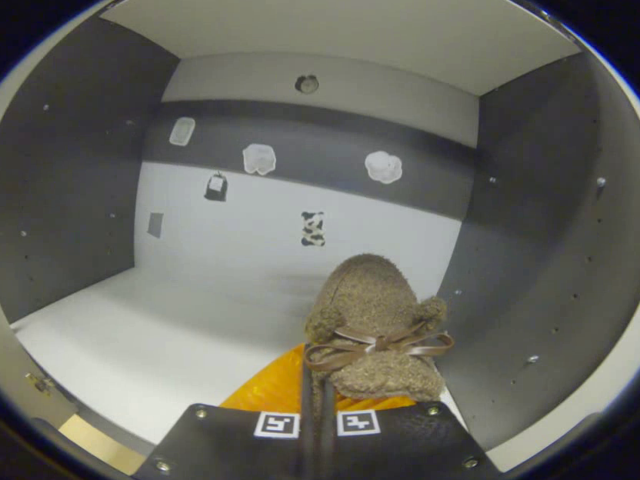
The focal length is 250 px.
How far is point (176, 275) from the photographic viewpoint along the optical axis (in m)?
0.33

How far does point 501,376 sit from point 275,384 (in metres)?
0.19

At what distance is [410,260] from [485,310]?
0.425 feet

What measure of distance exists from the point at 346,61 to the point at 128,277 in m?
0.48

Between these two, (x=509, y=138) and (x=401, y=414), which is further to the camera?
(x=509, y=138)

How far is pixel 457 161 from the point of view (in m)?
0.28

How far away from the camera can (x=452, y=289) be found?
282 mm

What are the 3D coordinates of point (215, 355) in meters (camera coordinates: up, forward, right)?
(-0.134, 0.211, -0.107)

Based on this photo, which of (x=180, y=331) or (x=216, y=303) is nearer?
(x=180, y=331)

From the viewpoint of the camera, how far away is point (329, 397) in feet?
0.27

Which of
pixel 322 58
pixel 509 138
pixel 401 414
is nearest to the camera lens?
pixel 401 414

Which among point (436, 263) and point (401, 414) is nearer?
point (401, 414)

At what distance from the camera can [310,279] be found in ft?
1.05

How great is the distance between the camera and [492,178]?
0.767 feet

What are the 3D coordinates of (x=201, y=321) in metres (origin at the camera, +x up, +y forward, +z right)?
(-0.112, 0.259, -0.143)

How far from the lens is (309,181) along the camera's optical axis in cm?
29.4

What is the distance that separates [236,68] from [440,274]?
446 mm

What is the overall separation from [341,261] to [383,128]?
20.1 centimetres

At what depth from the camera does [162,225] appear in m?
0.31

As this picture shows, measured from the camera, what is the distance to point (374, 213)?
30.0cm

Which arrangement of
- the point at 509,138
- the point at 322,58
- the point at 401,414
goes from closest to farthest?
the point at 401,414, the point at 509,138, the point at 322,58

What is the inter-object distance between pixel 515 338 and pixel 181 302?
0.38 meters

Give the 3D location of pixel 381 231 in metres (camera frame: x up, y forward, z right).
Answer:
(0.012, 0.304, 0.078)
